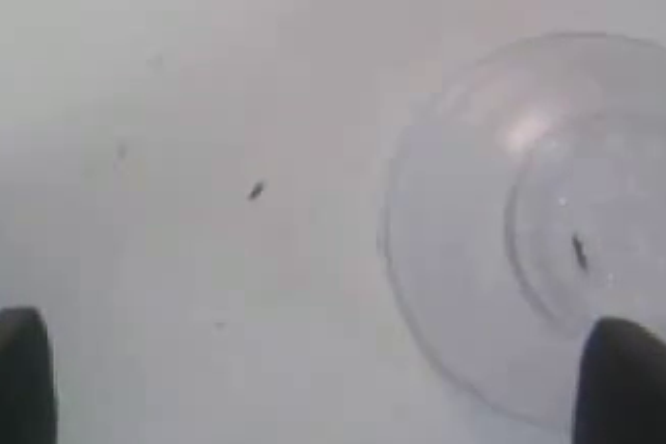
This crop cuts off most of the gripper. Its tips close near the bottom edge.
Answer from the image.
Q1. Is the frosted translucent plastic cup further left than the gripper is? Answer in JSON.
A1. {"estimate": false}

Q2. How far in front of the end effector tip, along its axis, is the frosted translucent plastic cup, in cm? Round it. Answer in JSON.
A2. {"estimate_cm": 12}

